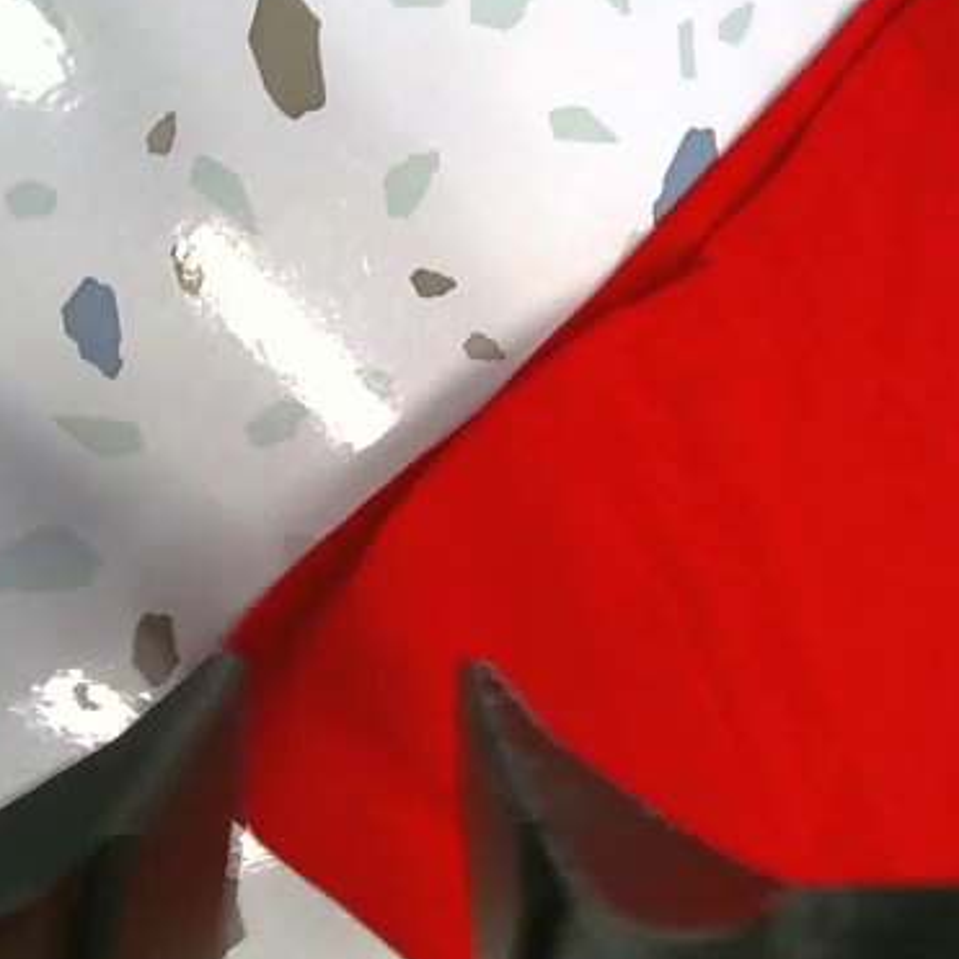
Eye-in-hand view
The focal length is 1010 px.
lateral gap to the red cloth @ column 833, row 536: 4in right
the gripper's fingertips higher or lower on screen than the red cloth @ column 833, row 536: lower
